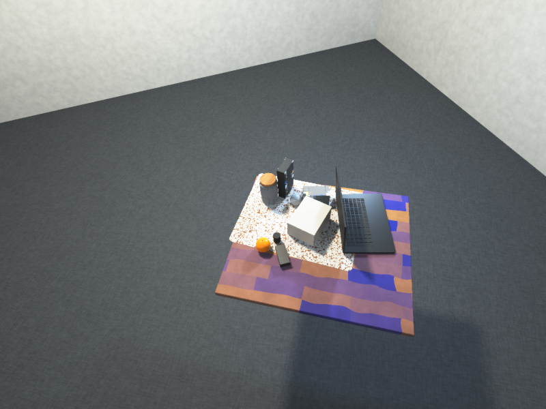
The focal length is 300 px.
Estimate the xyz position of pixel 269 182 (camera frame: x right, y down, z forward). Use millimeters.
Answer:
(-17, -101, 1386)

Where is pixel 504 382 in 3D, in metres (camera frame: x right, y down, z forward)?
(1.326, 1.025, 1.748)

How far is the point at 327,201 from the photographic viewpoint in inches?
57.21

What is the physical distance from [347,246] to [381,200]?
12.41 inches

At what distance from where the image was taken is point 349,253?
1.302m

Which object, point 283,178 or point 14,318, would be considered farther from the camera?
point 14,318

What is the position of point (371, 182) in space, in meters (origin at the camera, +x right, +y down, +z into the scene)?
(0.881, -0.198, 2.721)

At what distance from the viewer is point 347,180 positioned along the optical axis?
2.747 meters

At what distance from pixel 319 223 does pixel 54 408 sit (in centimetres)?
192.4

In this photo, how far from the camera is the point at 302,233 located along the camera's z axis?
1.311 metres

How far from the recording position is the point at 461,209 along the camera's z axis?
8.167 ft

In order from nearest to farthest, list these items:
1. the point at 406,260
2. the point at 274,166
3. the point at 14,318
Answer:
the point at 406,260 → the point at 14,318 → the point at 274,166

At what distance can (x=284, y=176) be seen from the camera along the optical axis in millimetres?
1385

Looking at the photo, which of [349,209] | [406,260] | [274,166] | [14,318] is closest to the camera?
[406,260]

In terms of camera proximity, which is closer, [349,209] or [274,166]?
[349,209]

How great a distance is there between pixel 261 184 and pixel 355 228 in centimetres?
46.7

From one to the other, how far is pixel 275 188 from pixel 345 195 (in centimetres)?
35.0

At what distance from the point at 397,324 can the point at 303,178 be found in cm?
181.9

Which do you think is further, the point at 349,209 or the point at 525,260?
the point at 525,260

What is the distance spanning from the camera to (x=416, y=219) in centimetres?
245.4

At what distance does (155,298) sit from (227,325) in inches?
22.30

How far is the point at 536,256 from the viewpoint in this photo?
2204mm

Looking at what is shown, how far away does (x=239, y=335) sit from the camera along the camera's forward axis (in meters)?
1.987
